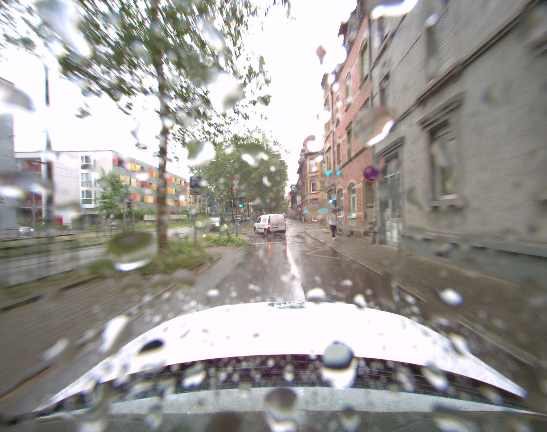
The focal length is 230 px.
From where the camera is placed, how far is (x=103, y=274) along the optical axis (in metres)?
5.62

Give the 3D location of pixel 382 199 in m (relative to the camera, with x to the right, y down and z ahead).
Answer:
(4.88, -0.72, 10.00)

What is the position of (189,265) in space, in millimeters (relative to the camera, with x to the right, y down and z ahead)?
(-2374, 1381, 6704)

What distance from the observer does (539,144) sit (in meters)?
3.64

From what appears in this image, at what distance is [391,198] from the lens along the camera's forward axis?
9373mm

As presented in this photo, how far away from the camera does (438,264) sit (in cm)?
575

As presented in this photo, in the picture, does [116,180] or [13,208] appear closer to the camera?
[13,208]

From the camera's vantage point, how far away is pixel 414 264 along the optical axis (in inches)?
239

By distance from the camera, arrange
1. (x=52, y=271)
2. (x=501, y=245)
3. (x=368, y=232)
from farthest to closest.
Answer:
1. (x=368, y=232)
2. (x=52, y=271)
3. (x=501, y=245)

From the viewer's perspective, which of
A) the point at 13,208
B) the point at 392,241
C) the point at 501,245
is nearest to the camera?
the point at 501,245

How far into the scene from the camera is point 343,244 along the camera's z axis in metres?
11.2

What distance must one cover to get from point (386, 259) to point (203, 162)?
7010 millimetres

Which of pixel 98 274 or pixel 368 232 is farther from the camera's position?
pixel 368 232

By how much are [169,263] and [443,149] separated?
8415 mm

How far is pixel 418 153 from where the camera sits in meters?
7.06

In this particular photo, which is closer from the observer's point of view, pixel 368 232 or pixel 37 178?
pixel 368 232

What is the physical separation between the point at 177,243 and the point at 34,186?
4989 cm

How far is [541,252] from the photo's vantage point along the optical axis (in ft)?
11.7

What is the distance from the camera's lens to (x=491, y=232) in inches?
180

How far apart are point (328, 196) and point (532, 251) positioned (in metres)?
17.5

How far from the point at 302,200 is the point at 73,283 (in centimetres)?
4462

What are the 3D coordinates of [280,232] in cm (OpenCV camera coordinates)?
(71, 137, 1981)

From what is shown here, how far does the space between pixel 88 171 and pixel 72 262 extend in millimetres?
41568
